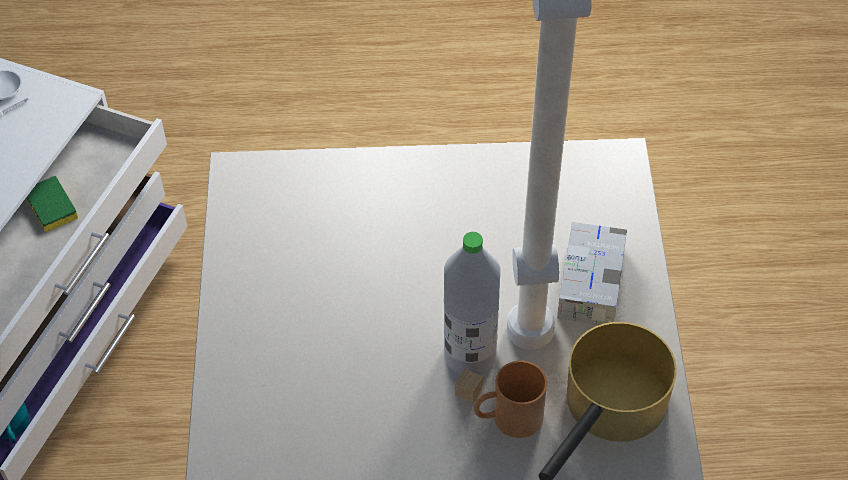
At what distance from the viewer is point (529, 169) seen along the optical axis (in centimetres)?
210.1

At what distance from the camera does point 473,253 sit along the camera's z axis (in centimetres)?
218.4

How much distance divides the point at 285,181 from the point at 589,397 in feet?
2.31

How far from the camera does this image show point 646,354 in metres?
2.38

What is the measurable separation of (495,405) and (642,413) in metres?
0.23

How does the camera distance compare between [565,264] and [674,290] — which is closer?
[565,264]

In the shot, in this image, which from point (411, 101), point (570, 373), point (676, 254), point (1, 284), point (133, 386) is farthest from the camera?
point (411, 101)

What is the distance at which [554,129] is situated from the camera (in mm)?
2002

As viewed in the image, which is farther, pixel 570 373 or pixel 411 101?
pixel 411 101

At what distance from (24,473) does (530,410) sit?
53.85 inches

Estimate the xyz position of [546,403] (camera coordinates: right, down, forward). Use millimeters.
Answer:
(200, 267, 2365)

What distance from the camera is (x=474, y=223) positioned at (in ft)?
8.52

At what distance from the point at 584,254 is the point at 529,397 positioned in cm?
27.7

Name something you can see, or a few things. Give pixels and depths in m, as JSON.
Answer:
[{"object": "box", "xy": [592, 273], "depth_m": 2.453}, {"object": "mug", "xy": [517, 389], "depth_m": 2.357}]

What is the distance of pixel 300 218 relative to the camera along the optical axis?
261.0 centimetres

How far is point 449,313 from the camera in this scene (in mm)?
2288

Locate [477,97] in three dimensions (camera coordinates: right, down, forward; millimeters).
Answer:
(140, -374, 3804)

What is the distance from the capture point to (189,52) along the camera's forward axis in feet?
12.86
